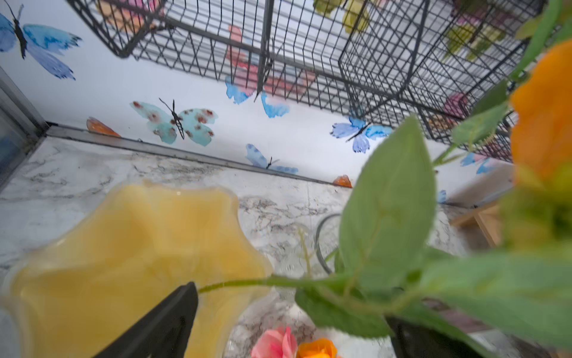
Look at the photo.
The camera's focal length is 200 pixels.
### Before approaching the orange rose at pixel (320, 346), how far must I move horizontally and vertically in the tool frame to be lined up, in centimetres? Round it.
5 to the right, then 27 down

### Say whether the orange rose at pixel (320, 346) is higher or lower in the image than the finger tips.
Lower

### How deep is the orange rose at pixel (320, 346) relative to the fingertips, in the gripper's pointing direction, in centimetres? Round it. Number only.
11

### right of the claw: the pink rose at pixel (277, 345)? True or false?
False

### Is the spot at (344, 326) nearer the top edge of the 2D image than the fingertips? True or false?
False

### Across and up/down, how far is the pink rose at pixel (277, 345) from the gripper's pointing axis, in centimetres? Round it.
2 to the left, then 21 down

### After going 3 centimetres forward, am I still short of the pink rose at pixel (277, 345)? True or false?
True

